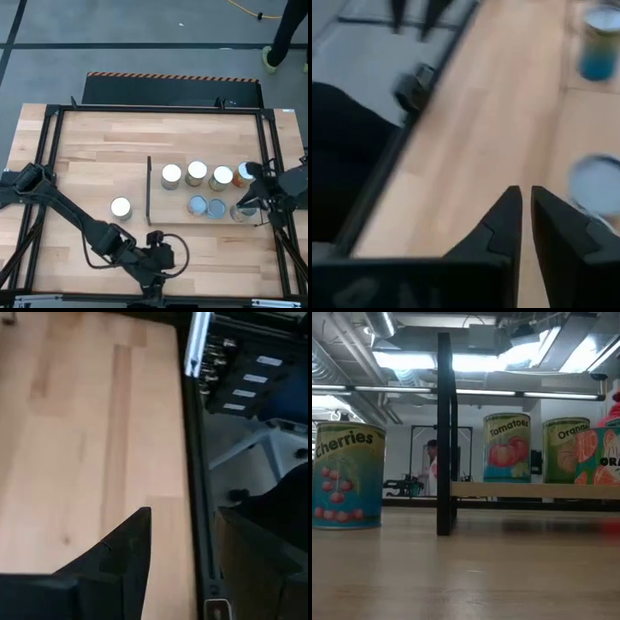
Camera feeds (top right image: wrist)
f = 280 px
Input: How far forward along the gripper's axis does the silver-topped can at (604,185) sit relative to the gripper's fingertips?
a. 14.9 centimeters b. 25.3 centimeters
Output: a
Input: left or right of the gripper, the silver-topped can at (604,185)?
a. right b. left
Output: a
